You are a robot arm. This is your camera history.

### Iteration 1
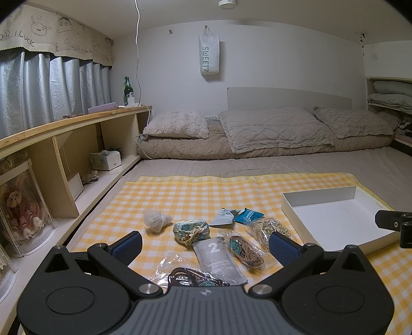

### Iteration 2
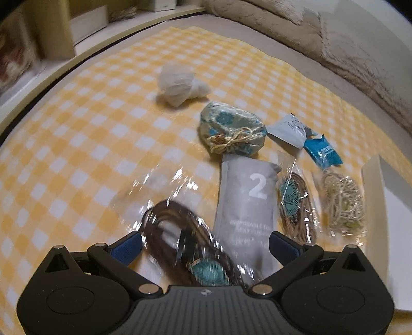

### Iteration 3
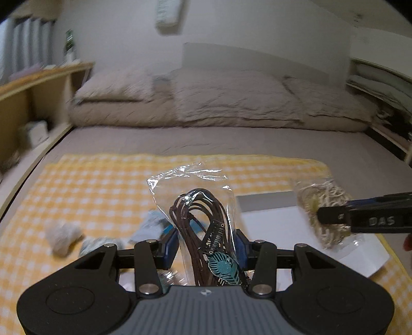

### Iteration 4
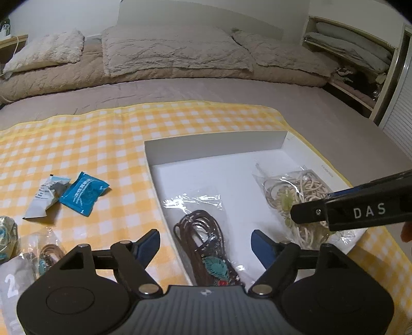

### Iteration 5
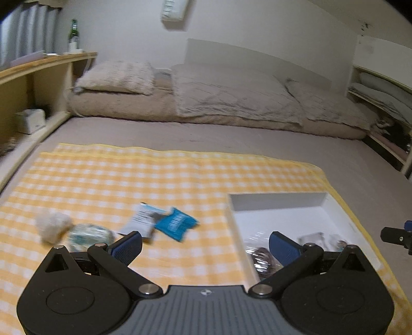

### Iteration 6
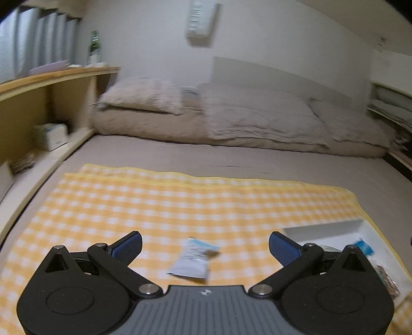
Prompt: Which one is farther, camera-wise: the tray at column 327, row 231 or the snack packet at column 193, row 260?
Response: tray

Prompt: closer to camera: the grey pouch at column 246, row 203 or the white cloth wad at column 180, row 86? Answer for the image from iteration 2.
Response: grey pouch

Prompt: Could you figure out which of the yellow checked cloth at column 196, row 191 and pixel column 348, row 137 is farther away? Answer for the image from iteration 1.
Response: pixel column 348, row 137

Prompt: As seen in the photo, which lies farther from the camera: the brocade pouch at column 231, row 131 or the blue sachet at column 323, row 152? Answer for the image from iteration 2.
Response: blue sachet

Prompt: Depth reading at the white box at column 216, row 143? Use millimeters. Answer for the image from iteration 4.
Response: 346

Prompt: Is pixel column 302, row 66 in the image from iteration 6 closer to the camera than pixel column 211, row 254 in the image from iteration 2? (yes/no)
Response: No.

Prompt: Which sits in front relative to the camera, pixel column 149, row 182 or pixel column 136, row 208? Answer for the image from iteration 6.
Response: pixel column 136, row 208

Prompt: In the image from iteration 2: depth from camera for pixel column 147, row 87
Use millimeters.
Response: 266

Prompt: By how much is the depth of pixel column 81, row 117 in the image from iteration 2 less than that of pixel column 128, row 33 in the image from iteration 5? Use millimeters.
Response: 587

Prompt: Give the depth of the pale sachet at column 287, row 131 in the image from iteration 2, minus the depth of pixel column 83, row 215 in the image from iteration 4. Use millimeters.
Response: 37

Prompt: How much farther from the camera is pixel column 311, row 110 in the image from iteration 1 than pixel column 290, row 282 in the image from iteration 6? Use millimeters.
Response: 1259

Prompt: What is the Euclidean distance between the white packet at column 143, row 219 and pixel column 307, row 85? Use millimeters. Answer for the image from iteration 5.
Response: 1413

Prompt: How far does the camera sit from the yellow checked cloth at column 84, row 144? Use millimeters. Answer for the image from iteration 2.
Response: 198

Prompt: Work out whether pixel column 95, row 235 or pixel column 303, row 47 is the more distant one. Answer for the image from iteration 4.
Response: pixel column 303, row 47

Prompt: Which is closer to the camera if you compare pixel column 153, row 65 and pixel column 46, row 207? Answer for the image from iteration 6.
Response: pixel column 46, row 207

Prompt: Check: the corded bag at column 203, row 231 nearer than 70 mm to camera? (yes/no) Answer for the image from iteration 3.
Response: No.

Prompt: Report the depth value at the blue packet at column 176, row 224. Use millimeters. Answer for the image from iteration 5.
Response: 375

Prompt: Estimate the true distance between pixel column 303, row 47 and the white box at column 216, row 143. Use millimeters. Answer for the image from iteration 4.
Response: 1439

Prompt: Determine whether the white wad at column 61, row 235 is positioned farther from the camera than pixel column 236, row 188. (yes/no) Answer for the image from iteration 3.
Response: No.

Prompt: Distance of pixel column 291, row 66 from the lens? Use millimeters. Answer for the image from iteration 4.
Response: 920

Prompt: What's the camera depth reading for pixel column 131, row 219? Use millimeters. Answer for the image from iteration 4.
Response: 243

